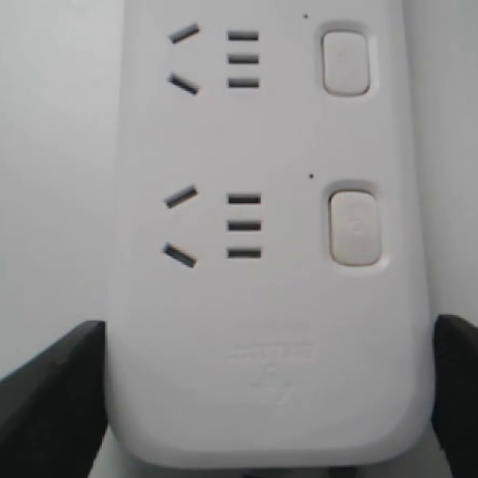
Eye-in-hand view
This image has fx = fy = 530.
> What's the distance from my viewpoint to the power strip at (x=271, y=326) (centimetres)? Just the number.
10.8
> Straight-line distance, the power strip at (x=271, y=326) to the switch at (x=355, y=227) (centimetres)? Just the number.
2.8
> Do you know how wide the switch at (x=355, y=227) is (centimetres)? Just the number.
1.1
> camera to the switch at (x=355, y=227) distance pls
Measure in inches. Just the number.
4.5
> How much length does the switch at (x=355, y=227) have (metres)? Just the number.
0.016
